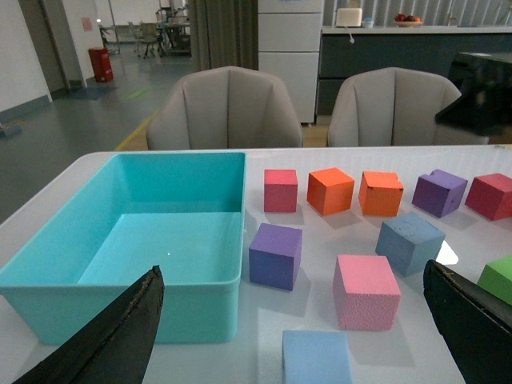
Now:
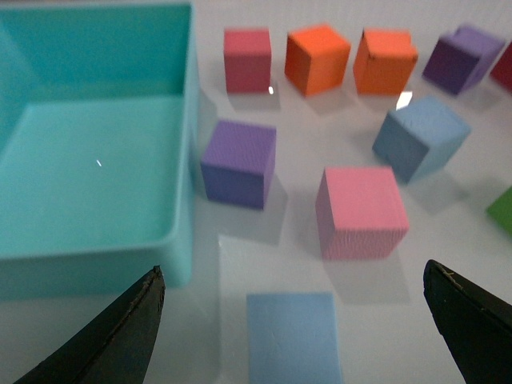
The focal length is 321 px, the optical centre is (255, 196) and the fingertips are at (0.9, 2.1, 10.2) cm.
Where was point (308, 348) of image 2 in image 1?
[329, 366]
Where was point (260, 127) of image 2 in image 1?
[291, 228]
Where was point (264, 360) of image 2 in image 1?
[296, 373]
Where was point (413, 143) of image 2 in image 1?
[403, 242]
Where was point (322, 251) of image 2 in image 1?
[339, 321]
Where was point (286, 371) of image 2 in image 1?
[313, 381]
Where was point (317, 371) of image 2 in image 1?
[335, 382]
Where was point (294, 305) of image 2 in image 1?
[318, 338]
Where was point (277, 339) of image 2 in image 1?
[305, 360]
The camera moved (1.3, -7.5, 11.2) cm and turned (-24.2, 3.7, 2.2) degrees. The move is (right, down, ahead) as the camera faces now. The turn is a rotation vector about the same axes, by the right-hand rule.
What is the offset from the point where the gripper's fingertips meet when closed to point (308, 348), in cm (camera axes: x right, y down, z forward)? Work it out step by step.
Same point in image 1: (329, 366)
Lens distortion: small
With the camera's turn undone = (329, 366) rotated by (24.2, -3.7, -2.2) degrees = (303, 214)
Disparity in y = 214 - 348 = -134 px
Pixels from centre = 214 - 196 = 18 px
Depth = (focal length · move down - pixels from centre · move ahead) / disparity = (321 · (-7.5) - 18 · 11.2) / (-134) = (-2407.5 - 201.6) / (-134) = -2609.1 / (-134) = 19.5 cm
Right of the camera = (x - centre x) · depth / focal length = (308 - 255) · 19.5 / 321 = 3.2 cm
Down from the camera = (y - centre y) · depth / focal length = (348 - 196) · 19.5 / 321 = 9.2 cm
From the fingertips = (right, down, depth) - fingertips = (3.2, 9.2, 19.5) - (0.9, 2.1, 10.2) = (2.3, 7.1, 9.3) cm
Between the fingers? no
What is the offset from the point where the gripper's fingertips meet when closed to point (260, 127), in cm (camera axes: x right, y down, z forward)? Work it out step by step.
Same point in image 1: (291, 228)
Lens distortion: small
With the camera's turn undone = (291, 228) rotated by (24.2, -3.7, -2.2) degrees = (270, 88)
Disparity in y = 88 - 127 = -39 px
Pixels from centre = 88 - 196 = -108 px
Depth = (focal length · move down - pixels from centre · move ahead) / disparity = (321 · (-7.5) - (-108) · 11.2) / (-39) = (-2407.5 - (-1209.6)) / (-39) = -1197.9 / (-39) = 30.7 cm
Right of the camera = (x - centre x) · depth / focal length = (260 - 255) · 30.7 / 321 = 0.5 cm
Down from the camera = (y - centre y) · depth / focal length = (127 - 196) · 30.7 / 321 = -6.6 cm
From the fingertips = (right, down, depth) - fingertips = (0.5, -6.6, 30.7) - (0.9, 2.1, 10.2) = (-0.4, -8.7, 20.5) cm
Between the fingers? no
